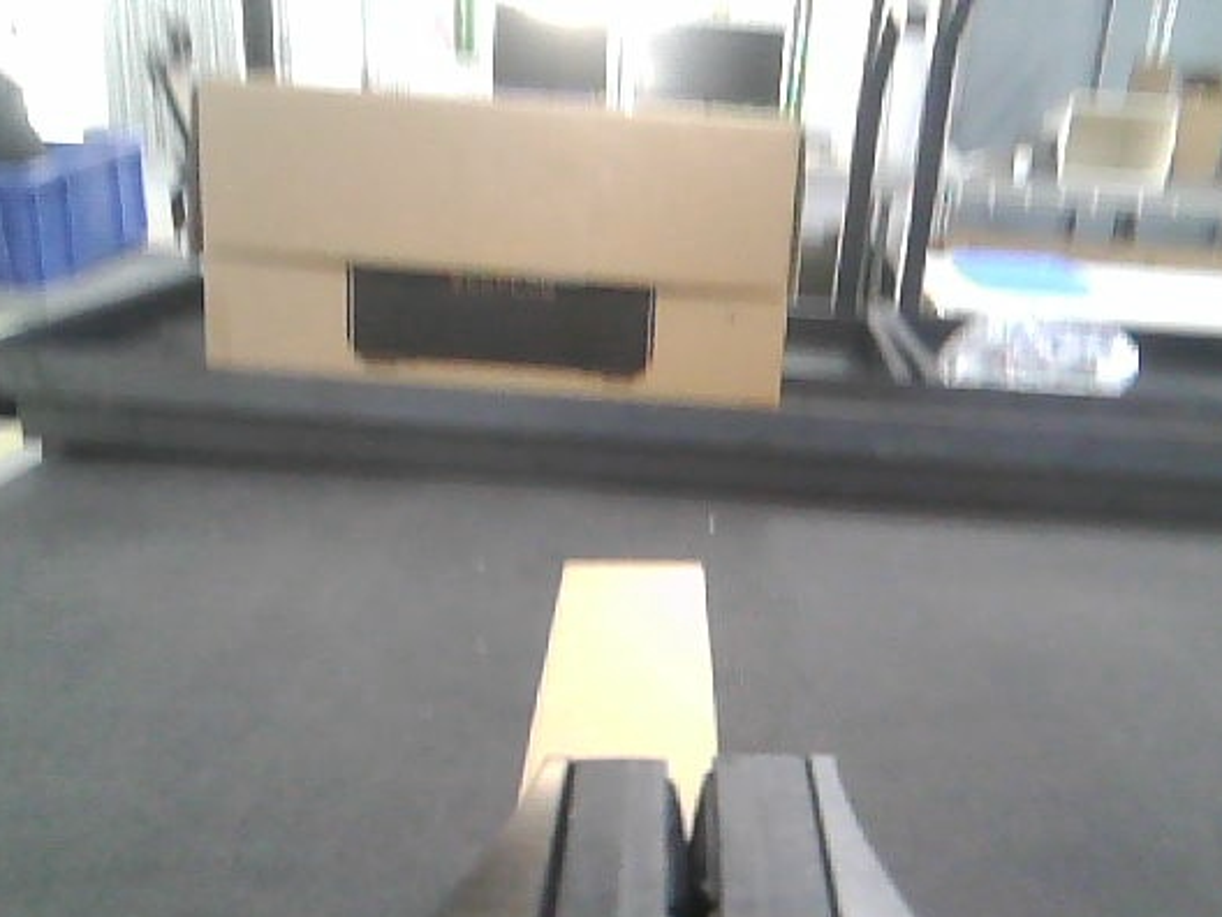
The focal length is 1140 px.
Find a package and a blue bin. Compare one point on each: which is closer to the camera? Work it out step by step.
Package: pixel (517, 244), depth ~ 91.1 cm
Blue bin: pixel (42, 218), depth ~ 153.8 cm
Comparison: 91.1 < 153.8
Closer to the camera: package
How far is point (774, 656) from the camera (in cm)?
70.1
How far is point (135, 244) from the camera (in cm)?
182.3
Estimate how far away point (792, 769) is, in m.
0.112
